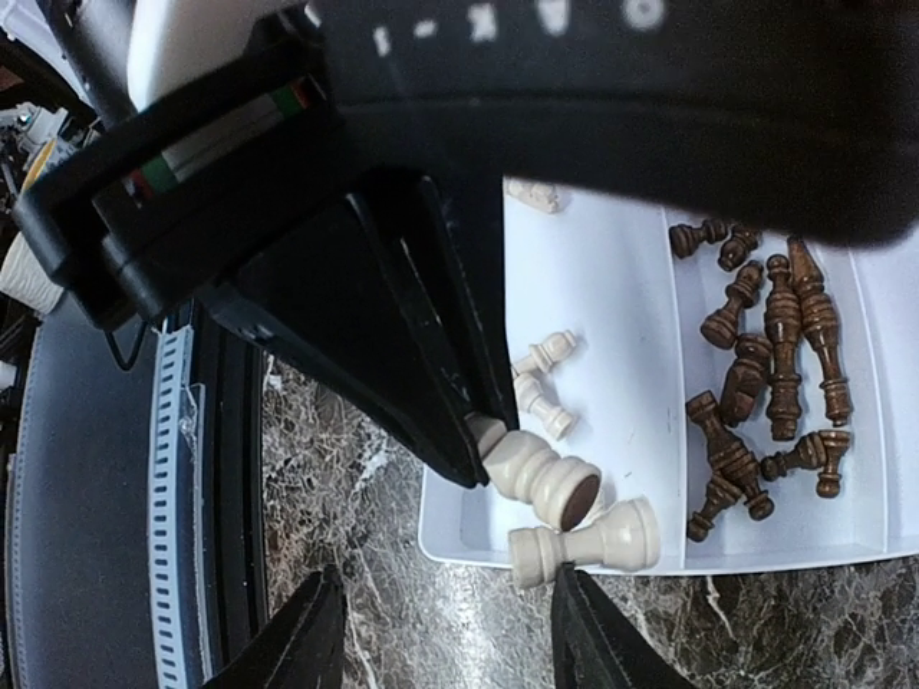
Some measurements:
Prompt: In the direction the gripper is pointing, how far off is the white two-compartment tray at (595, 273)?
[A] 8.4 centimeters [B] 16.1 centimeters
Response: [B]

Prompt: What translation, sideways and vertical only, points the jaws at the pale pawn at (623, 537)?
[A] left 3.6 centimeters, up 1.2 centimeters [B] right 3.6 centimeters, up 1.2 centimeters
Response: [B]

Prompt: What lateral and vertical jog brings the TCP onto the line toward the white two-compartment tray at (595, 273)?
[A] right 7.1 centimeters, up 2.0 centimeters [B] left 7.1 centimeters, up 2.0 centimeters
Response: [A]

